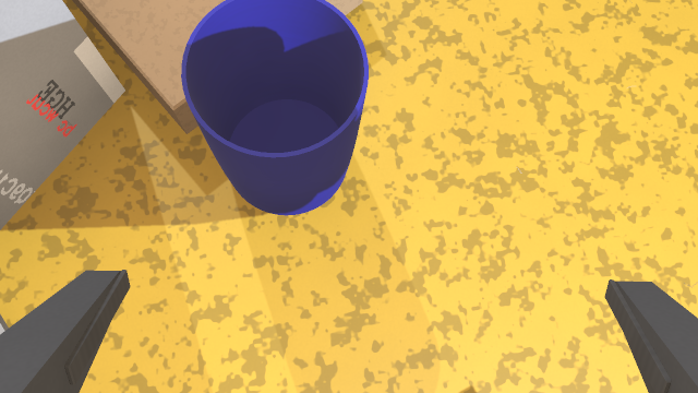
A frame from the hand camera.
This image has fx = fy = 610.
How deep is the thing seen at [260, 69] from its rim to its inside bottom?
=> 62 millimetres
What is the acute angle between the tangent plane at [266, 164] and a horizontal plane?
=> 90°
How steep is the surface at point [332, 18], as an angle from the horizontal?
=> 89°
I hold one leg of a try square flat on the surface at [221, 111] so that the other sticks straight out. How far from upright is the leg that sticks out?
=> 88°
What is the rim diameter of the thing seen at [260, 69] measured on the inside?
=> 43 millimetres
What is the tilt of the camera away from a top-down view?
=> 15°
